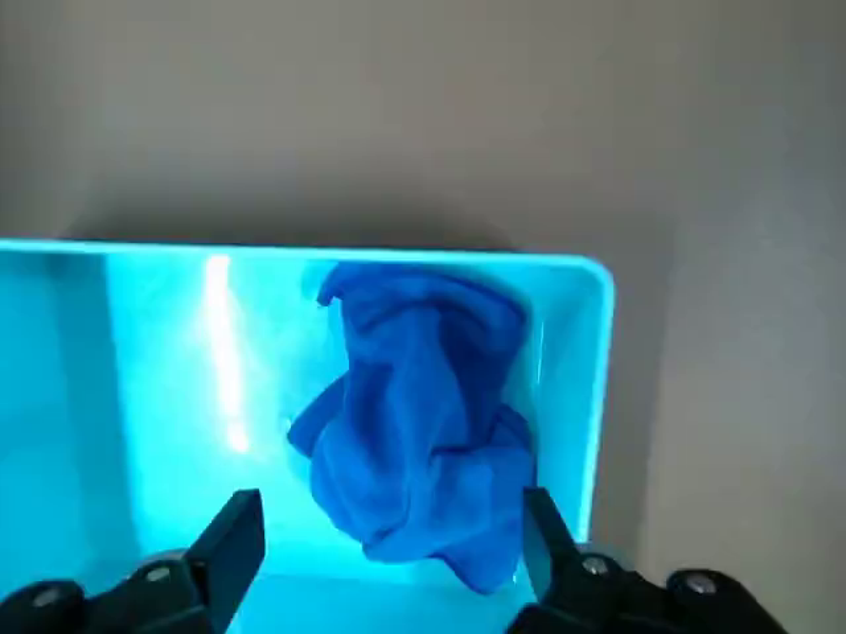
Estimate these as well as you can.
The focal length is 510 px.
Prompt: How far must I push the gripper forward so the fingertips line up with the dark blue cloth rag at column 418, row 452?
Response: Roughly 8.8 centimetres.

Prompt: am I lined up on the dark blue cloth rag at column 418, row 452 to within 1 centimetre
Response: Nope

